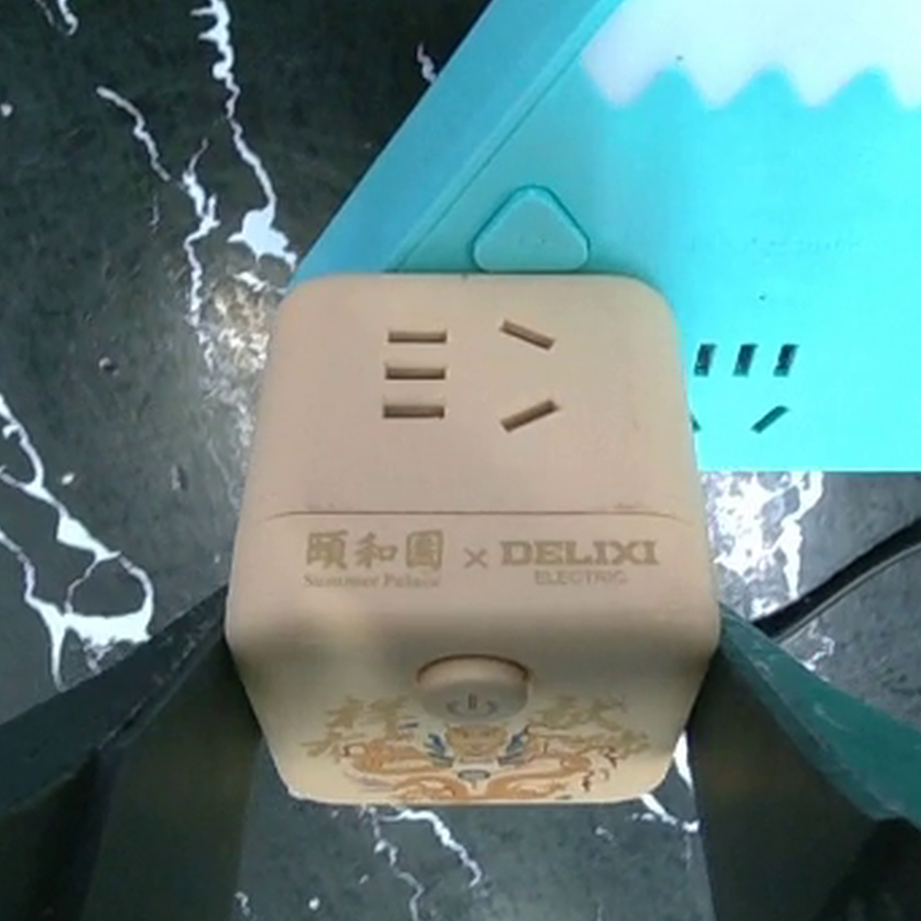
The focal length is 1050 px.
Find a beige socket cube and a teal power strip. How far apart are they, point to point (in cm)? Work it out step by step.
Beige socket cube: at (478, 615), depth ≈ 11.5 cm
Teal power strip: at (782, 82), depth ≈ 12.9 cm
Offset in the image plane ≈ 7.4 cm
Depth offset = 12.9 − 11.5 = 1.4 cm
Straight-line distance = √(offset in the image plane² + depth offset²) = √(7.4² + 1.4²) = 7.5 cm
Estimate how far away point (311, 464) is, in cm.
12.5
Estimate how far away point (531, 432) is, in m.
0.128
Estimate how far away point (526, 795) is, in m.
0.144
